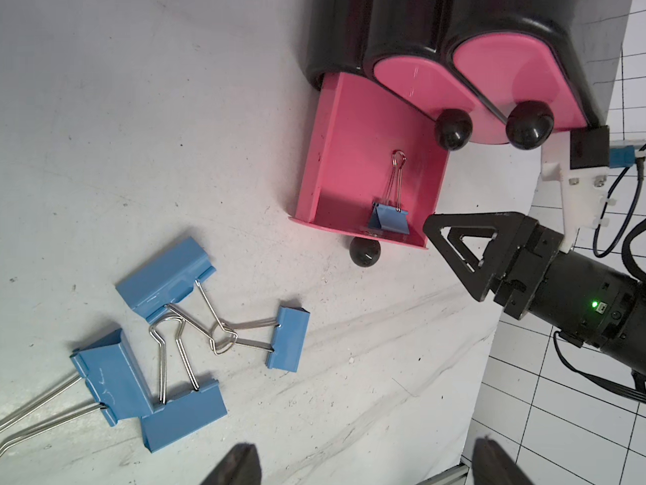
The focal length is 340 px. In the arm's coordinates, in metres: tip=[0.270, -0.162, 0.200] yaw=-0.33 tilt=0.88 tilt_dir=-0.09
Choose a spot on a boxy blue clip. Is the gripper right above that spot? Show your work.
Boxy blue clip: at (160, 283)
Where the gripper would land: (134, 297)
Error right in the image ≈ 0.015 m
Error up in the image ≈ 0.005 m
Image right, in the arm's axes = (cos(yaw), sin(yaw)) = (cos(-0.33), sin(-0.33)) = (0.946, -0.324)
Image up, in the arm's axes = (-sin(yaw), cos(yaw)) = (0.324, 0.946)
Move = error right × image right + error up × image up = 0.015 × (0.946, -0.324) + 0.005 × (0.324, 0.946) = (0.016, 0.000) m
Target = tip + move = (0.270, -0.162) + (0.016, 0.000) = (0.286, -0.162) m
Distance to move = √(0.016² + 0.000²) = 0.016 m
Lined up (within 0.02 m)? 0.016 < 0.02, so yes
